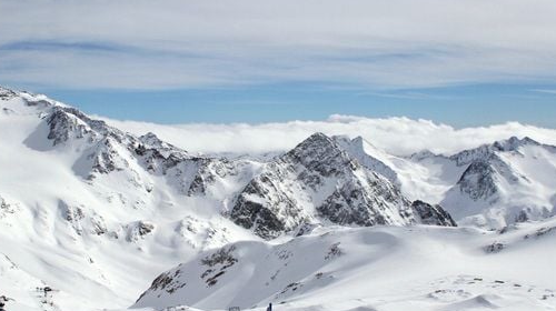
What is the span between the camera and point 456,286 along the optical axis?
3068 inches

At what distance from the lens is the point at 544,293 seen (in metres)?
72.4

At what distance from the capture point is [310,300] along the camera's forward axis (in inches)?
3004

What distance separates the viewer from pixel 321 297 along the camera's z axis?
79.0 meters

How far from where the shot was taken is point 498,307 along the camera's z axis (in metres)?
60.7

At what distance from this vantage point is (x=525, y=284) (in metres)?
78.8

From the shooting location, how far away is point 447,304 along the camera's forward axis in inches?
2563
